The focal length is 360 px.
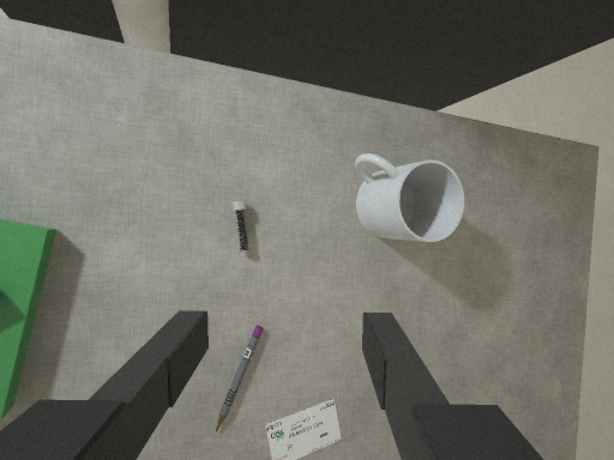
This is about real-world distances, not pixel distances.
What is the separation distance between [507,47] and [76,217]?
28.16 inches

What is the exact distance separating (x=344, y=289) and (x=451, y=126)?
0.261 metres

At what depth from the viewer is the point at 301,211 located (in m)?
0.408

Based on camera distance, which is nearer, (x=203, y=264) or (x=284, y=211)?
(x=203, y=264)

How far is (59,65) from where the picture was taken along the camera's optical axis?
1.064 ft

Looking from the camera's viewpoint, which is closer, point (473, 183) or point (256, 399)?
point (256, 399)

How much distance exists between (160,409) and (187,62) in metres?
0.346

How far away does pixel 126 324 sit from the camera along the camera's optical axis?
13.77 inches

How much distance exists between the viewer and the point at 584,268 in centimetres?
57.7

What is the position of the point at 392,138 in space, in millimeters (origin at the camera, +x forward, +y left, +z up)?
(447, -107, 115)

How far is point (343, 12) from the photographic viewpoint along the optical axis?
0.563 metres

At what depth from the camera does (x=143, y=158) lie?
350 mm

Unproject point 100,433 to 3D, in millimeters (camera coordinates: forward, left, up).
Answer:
(80, 46, -46)

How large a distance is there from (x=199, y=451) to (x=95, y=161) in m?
0.314

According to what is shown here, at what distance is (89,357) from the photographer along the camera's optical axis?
0.340m

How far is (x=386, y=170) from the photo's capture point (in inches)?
14.23

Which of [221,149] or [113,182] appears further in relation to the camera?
[221,149]
